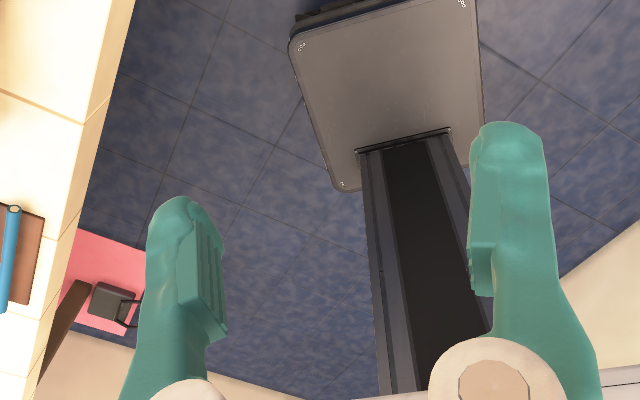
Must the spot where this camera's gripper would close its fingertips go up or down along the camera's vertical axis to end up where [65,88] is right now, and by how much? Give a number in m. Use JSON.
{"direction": "up", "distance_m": 0.090}

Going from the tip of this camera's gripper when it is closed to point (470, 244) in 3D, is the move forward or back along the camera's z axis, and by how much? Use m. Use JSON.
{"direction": "back", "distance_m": 0.040}

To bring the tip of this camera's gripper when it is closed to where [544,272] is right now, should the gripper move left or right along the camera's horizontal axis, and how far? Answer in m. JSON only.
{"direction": "right", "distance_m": 0.034}

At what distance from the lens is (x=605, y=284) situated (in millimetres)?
1531

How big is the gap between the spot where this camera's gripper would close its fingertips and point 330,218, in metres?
1.43

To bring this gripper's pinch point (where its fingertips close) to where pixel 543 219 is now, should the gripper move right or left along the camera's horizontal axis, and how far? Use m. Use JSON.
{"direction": "right", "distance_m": 0.039}

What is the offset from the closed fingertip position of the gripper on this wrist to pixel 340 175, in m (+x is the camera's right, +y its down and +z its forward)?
(0.049, -0.062, 1.012)

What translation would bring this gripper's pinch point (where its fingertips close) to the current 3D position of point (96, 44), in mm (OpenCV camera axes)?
(-178, -118, 212)

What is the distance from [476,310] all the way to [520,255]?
0.62 metres

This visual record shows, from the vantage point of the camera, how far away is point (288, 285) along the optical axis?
177.5 centimetres

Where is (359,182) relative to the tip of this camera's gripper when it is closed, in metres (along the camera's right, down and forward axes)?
(0.101, -0.044, 1.024)

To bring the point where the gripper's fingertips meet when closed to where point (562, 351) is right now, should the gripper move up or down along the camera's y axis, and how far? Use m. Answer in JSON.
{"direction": "down", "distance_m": 0.025}

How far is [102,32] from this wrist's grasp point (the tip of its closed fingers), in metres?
0.29

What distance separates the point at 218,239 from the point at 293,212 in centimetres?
141.2

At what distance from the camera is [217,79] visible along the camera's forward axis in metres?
1.24

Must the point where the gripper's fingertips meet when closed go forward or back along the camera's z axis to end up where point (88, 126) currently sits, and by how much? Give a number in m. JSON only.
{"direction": "forward", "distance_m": 0.272}

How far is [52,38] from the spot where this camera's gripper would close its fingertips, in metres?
0.32

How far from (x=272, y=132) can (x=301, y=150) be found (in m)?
0.11

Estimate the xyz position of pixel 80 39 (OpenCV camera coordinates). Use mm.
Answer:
(-185, -124, 333)

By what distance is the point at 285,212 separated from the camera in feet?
5.04
